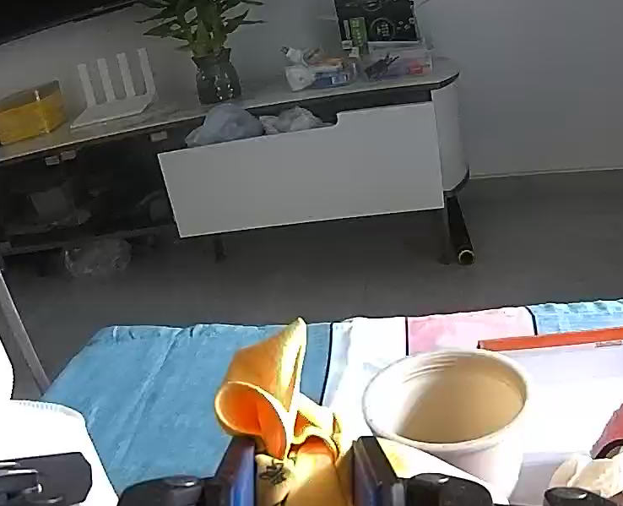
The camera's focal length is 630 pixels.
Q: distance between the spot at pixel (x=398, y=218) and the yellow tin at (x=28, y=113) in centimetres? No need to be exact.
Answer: Roughly 105 cm
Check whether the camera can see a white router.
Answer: Yes
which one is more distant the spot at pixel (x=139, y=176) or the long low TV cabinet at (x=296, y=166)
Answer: The spot at pixel (x=139, y=176)
